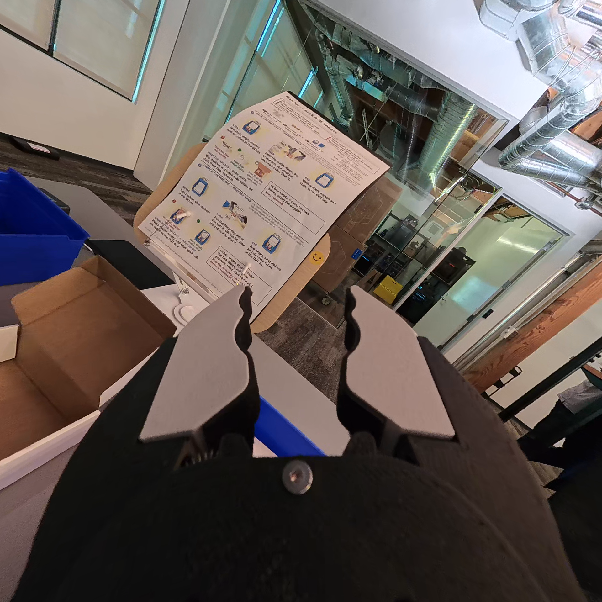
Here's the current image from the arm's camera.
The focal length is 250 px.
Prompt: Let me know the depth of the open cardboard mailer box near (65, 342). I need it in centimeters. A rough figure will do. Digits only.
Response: 31

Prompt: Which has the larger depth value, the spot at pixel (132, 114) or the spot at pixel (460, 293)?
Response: spot at pixel (460, 293)

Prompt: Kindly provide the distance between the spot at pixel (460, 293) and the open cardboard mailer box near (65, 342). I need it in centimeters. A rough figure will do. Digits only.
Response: 484

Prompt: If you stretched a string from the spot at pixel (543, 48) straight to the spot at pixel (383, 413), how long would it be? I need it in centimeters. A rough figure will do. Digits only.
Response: 297

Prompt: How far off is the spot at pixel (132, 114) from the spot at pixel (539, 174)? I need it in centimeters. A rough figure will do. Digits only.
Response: 442

